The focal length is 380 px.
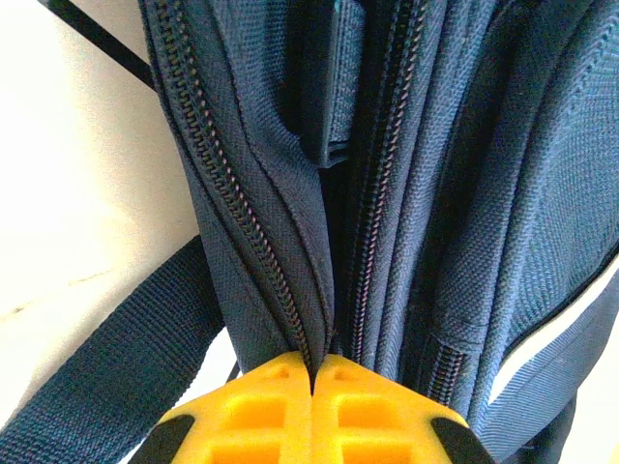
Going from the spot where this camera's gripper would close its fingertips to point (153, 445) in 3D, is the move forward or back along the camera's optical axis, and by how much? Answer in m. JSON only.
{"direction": "back", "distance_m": 0.037}

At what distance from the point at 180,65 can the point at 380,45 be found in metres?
0.039

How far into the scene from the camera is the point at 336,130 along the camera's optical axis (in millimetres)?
84

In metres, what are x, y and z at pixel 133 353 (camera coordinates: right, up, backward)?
(-0.044, -0.030, -0.095)

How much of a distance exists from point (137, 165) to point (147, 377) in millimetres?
54

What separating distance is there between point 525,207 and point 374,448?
2.68 inches

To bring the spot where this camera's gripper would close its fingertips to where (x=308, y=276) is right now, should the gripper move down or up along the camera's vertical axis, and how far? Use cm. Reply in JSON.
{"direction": "up", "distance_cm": 2.5}

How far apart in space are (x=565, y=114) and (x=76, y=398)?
0.439 ft

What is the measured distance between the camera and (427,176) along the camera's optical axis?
8.8 centimetres

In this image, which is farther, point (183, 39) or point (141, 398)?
point (141, 398)

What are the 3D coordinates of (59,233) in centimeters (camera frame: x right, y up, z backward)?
(-5.2, 0.0, -8.0)

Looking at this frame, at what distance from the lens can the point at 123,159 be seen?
0.279ft

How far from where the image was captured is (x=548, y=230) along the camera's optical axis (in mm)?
113

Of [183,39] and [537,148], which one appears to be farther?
[537,148]

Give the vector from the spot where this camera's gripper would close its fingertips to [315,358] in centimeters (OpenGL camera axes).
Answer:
(0.1, 0.5, 0.3)

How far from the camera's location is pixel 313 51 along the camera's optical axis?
3.11 inches

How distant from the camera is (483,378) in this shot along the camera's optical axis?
11.2 centimetres

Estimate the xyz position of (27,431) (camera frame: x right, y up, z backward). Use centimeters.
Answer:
(-6.2, -4.4, -8.5)

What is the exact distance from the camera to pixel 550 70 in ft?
0.287

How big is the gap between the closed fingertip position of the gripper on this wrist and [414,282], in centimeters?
3.6

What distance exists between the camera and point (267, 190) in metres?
0.077

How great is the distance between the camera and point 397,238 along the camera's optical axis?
9.2 centimetres

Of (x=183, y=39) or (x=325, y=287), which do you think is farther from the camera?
(x=325, y=287)

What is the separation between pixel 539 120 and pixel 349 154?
0.149ft
